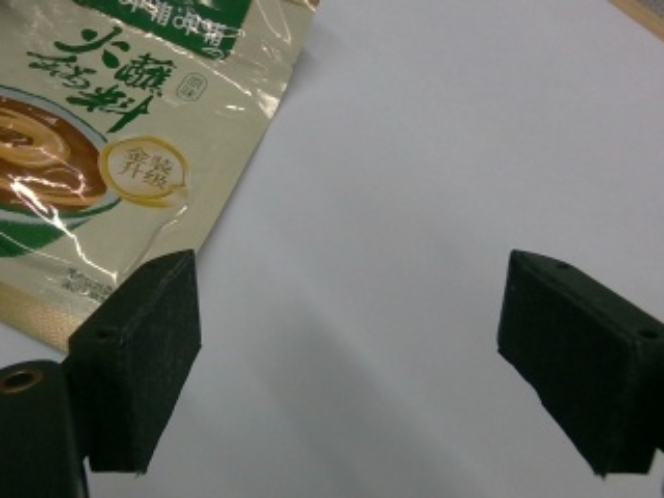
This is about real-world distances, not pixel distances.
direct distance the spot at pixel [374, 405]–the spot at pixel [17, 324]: 4 in
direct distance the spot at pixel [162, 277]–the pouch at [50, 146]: 3 in
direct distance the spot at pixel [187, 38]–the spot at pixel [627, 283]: 8 in
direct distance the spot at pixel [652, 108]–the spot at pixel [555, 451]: 9 in
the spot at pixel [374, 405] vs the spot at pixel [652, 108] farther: the spot at pixel [652, 108]
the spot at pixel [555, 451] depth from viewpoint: 6 in
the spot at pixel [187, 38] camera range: 7 in
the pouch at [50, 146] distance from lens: 5 in
